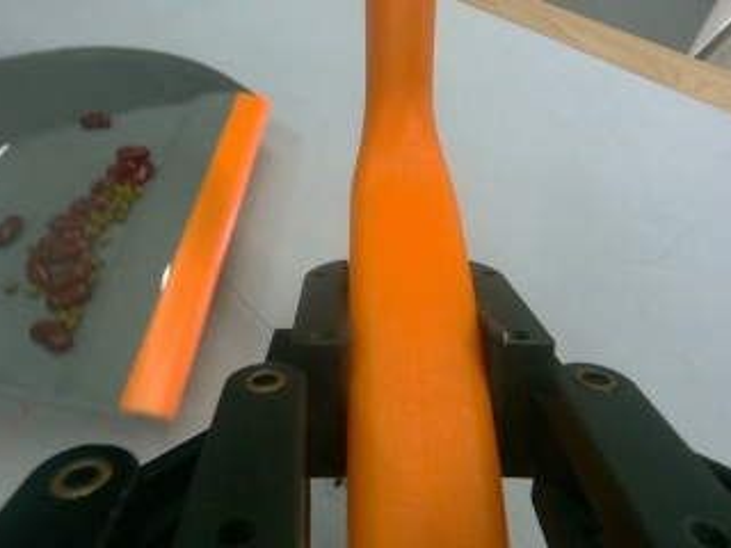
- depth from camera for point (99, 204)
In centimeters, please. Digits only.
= 23
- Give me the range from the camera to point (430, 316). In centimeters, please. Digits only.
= 9
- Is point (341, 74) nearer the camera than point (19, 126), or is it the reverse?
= point (19, 126)
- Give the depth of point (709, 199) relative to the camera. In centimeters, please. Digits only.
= 26
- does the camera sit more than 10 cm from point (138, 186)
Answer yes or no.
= yes
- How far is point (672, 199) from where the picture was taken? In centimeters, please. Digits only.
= 26
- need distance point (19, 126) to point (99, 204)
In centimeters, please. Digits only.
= 7
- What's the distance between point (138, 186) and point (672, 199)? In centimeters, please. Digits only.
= 27
